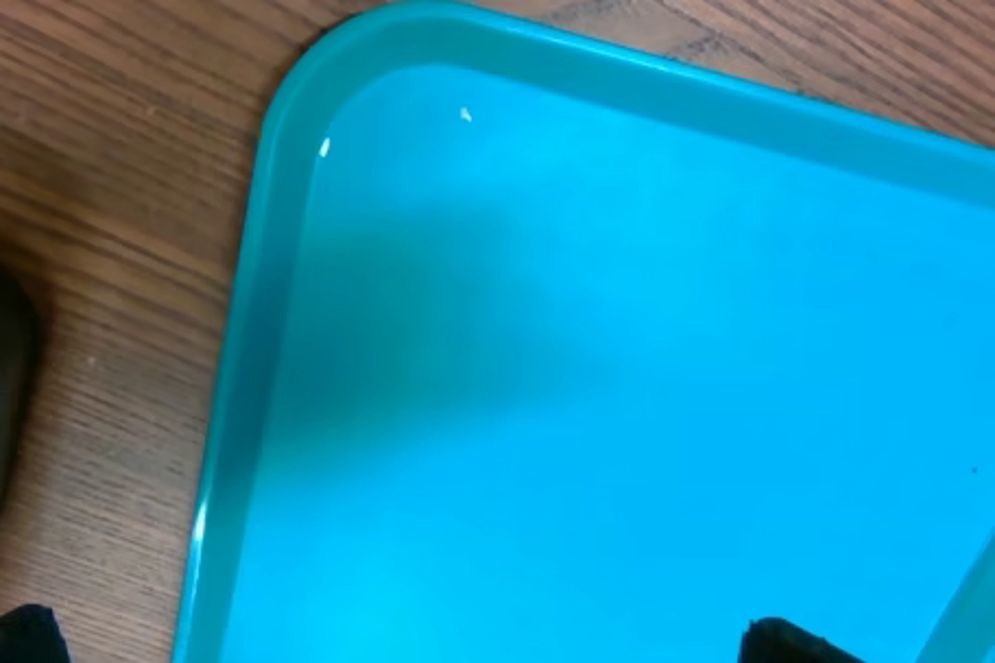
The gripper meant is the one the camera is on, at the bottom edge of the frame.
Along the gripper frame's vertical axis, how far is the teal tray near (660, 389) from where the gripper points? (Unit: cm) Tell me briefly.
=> Go 3.2cm down.
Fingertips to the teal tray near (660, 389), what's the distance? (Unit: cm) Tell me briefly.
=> 17.2cm.
